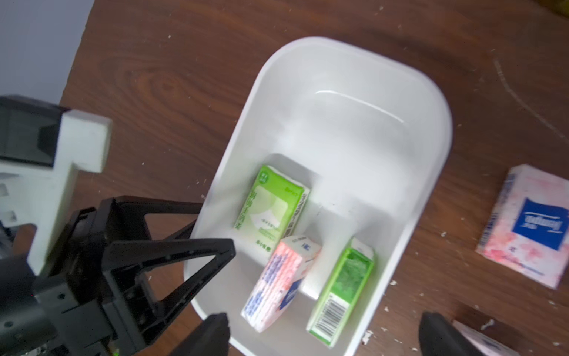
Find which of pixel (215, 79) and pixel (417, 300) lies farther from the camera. pixel (215, 79)
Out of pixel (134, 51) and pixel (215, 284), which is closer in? pixel (215, 284)
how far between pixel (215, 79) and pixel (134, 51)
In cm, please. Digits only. 15
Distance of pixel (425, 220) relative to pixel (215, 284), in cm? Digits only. 21
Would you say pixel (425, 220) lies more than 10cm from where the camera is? yes
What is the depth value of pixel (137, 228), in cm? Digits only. 24
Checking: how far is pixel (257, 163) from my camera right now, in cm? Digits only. 27
